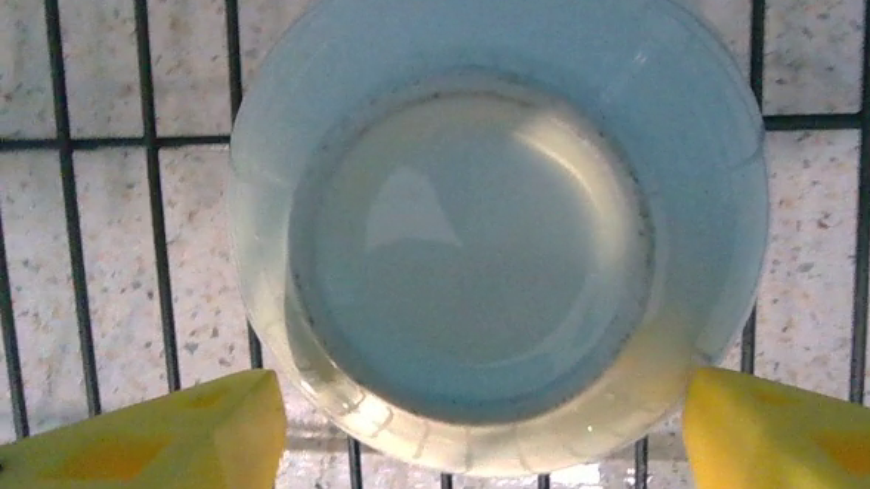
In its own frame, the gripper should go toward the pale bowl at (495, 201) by 1 millimetre to the right and 36 millimetres up.
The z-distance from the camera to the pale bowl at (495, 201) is 78 millimetres.
